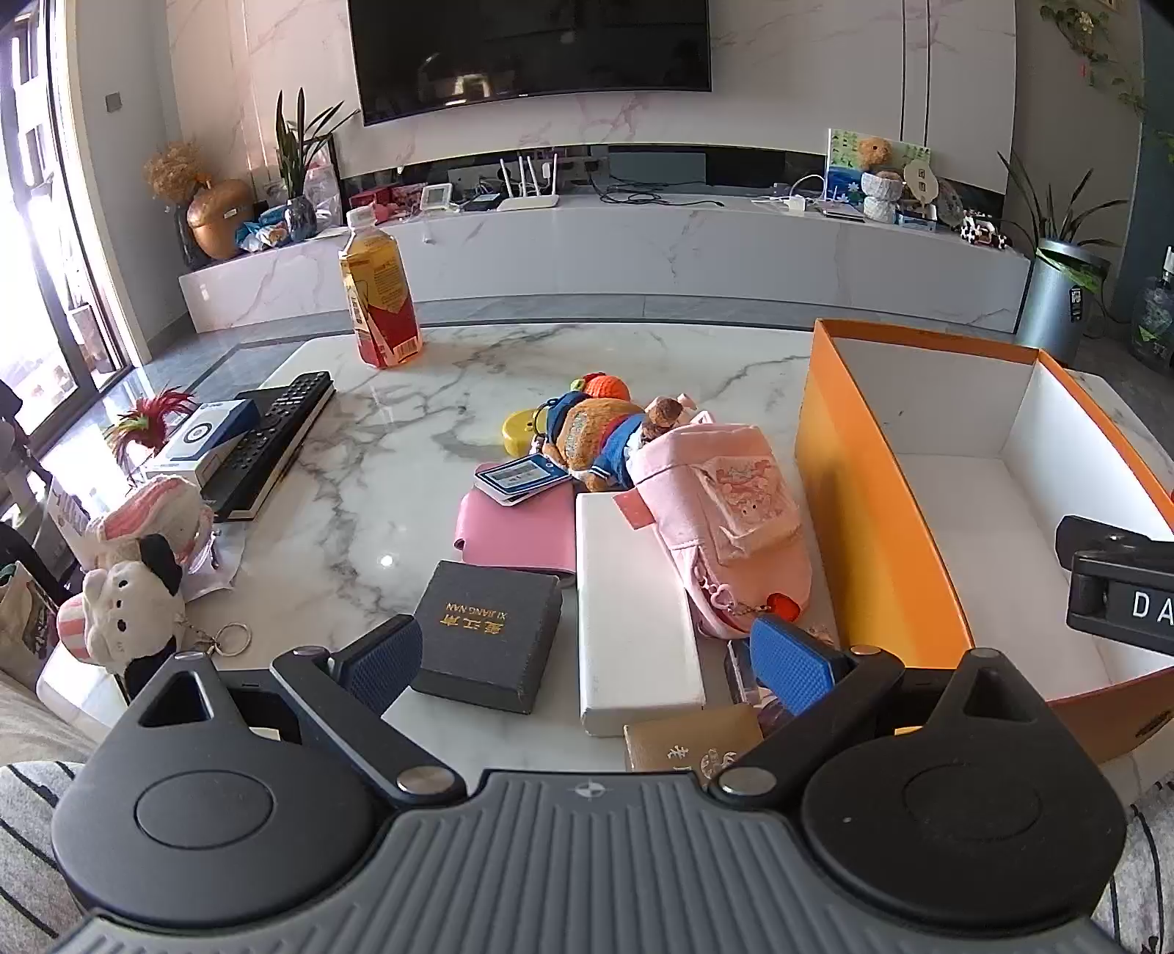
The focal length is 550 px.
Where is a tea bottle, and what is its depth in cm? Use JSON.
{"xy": [378, 296], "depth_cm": 51.7}
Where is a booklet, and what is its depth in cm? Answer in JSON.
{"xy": [690, 745], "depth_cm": 20.4}
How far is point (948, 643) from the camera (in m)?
0.161
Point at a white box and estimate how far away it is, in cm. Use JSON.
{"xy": [632, 624], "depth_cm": 27.4}
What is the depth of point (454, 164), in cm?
170.1
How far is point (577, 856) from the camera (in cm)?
4.8
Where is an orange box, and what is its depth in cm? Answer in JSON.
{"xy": [859, 513], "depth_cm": 26.3}
